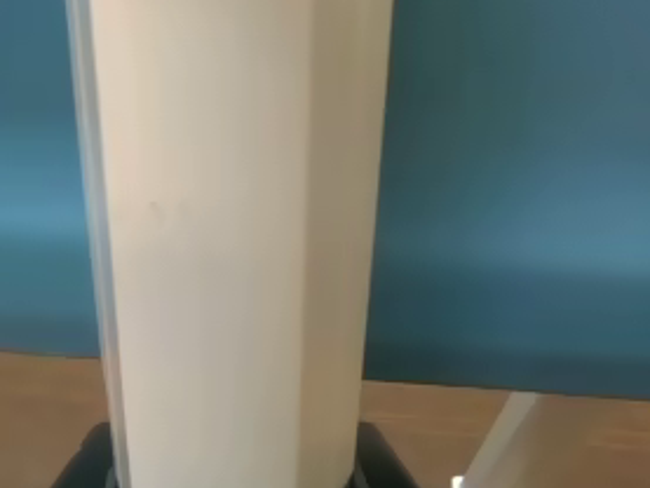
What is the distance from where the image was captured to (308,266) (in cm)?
6.1

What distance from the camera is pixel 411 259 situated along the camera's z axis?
9.4 cm

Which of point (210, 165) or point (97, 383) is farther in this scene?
point (97, 383)

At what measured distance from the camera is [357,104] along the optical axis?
0.059 metres

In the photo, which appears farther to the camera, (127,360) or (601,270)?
(601,270)

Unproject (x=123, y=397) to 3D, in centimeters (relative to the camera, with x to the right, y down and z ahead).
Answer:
(-1.8, 1.3, 6.7)

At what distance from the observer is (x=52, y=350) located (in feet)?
0.334

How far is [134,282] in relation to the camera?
0.200ft

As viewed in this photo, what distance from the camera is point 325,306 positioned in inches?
2.53

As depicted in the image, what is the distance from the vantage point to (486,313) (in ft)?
0.313

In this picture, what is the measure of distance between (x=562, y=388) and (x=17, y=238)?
0.070m

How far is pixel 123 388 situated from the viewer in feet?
0.217

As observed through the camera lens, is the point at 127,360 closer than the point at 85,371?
Yes

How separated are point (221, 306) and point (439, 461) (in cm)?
29.9

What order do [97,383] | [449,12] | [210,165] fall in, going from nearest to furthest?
[210,165]
[449,12]
[97,383]

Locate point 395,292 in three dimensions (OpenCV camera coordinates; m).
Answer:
(0.008, 0.006, 0.095)

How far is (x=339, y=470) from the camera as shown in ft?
0.247

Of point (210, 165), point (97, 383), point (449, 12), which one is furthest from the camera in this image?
point (97, 383)

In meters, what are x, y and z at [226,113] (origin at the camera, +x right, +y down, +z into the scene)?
(-0.007, -0.009, 0.054)

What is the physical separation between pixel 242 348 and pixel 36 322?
0.048 meters

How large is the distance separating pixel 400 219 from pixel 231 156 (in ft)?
0.130

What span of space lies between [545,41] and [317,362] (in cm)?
4.3
